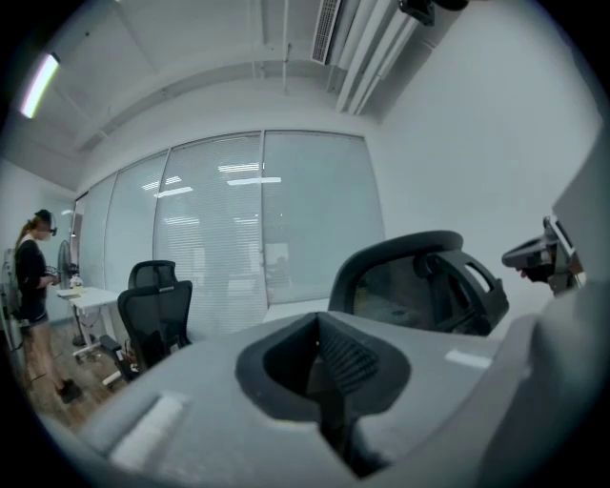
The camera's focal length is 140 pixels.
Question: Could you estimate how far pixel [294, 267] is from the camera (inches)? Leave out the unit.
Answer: 42.7

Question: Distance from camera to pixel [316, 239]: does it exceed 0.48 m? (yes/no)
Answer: yes

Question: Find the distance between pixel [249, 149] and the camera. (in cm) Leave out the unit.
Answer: 112.5

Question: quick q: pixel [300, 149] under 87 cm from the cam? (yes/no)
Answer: no

